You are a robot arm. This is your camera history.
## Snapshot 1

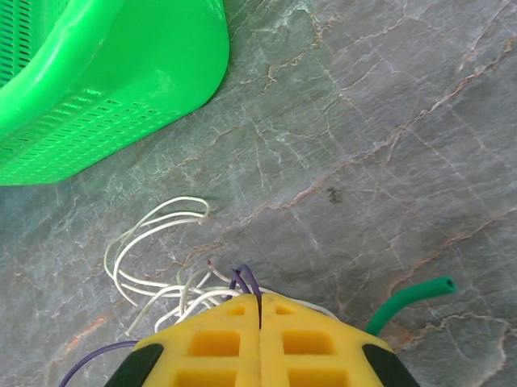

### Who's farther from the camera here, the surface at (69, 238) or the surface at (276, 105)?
surface at (69, 238)

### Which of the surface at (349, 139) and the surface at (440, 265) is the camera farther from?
surface at (349, 139)

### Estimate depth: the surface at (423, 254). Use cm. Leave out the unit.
12.2

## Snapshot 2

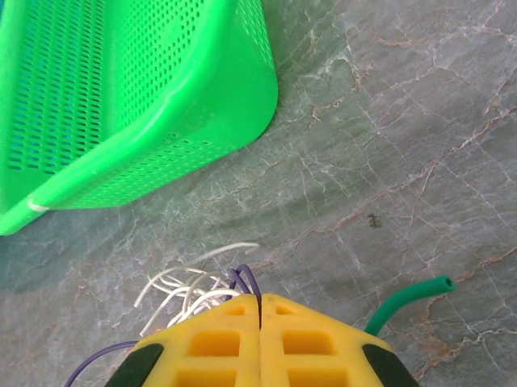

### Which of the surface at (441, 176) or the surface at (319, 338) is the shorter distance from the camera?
surface at (319, 338)

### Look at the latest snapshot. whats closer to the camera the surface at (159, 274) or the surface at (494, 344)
surface at (494, 344)

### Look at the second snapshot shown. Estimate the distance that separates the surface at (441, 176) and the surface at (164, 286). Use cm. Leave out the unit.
20.4

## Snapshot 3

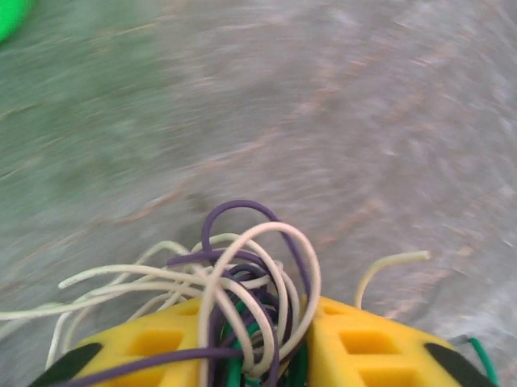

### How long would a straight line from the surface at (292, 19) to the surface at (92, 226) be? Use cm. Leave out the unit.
11.7

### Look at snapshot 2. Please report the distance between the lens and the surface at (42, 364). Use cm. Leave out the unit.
33.0

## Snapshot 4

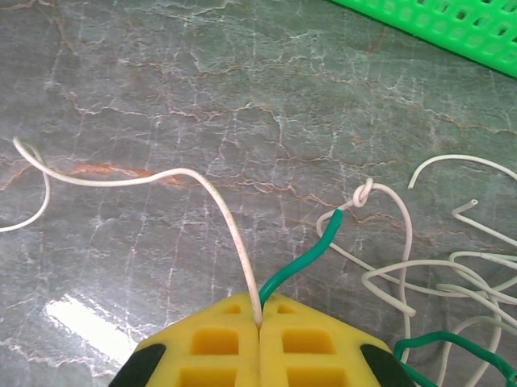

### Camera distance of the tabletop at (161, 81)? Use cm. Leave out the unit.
15.4

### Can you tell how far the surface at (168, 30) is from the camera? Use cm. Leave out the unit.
16.0

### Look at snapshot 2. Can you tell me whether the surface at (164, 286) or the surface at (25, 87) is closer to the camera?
surface at (164, 286)

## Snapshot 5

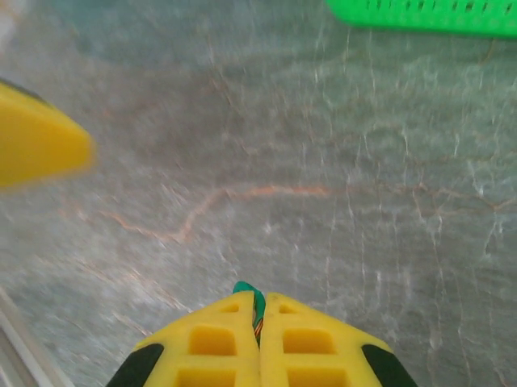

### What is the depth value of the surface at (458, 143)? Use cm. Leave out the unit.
16.2

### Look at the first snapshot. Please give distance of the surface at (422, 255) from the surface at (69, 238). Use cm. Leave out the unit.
24.8

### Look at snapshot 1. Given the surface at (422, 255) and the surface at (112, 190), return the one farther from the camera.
surface at (112, 190)

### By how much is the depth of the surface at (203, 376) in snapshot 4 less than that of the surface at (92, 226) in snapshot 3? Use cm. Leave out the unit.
5.3

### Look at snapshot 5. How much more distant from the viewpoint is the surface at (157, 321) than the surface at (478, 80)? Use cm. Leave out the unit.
3.6

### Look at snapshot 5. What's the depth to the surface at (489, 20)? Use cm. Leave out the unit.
15.2

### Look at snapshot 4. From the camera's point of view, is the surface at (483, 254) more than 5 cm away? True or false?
true

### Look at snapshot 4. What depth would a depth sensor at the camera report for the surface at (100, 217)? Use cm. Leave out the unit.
14.2

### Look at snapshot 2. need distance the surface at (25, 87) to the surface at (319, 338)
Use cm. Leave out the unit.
33.8

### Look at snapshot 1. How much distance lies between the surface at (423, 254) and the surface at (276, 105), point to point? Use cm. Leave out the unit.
9.9

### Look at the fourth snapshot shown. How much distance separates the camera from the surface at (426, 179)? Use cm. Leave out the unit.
13.5

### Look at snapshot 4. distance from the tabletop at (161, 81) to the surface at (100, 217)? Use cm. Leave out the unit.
7.2

